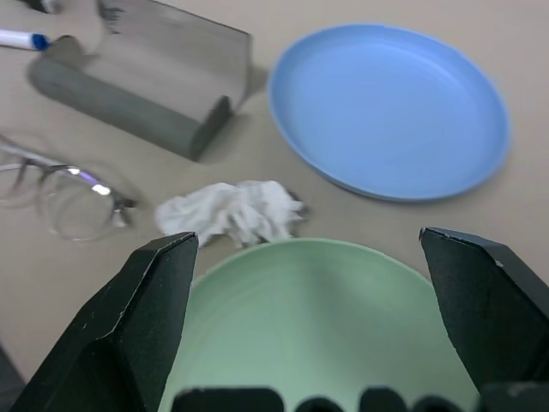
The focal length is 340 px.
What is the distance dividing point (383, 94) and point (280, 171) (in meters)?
0.128

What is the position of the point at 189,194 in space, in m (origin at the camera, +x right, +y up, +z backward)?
(-0.058, 0.009, -0.243)

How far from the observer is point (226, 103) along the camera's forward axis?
0.267m

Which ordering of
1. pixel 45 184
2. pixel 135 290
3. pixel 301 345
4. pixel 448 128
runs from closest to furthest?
1. pixel 135 290
2. pixel 301 345
3. pixel 45 184
4. pixel 448 128

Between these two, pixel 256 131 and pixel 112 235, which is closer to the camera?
pixel 112 235

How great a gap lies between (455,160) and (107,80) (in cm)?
29.4

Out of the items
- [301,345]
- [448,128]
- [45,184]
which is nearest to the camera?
[301,345]

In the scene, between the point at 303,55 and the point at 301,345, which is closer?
the point at 301,345

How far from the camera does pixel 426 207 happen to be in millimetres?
242

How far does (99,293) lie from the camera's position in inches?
2.61

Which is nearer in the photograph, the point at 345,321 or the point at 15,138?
the point at 345,321

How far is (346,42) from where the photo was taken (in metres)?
0.311

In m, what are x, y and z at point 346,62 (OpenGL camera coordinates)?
(0.072, 0.134, -0.311)

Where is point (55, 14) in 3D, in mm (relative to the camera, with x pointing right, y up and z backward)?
(-215, 193, -334)

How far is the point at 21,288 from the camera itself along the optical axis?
0.669 feet

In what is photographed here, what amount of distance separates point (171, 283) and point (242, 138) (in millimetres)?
202

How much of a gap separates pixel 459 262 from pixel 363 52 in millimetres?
285

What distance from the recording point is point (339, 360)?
19.1cm

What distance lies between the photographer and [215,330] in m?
0.195

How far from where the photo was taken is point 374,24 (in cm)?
30.6

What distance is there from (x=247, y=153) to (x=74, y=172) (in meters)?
0.127

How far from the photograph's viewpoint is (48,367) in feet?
0.173
